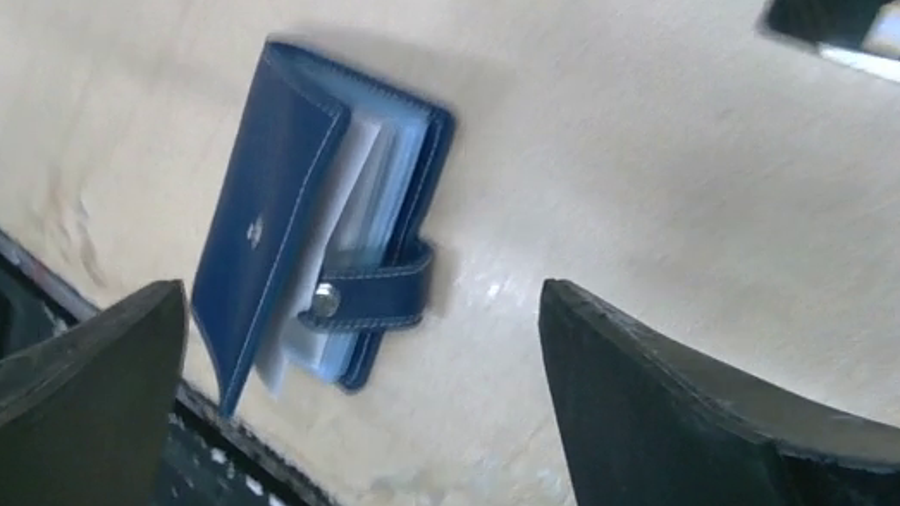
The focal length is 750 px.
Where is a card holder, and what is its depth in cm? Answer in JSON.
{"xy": [310, 281], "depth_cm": 22.5}
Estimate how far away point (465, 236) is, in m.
0.234
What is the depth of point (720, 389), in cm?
8.9
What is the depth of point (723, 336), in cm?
19.2
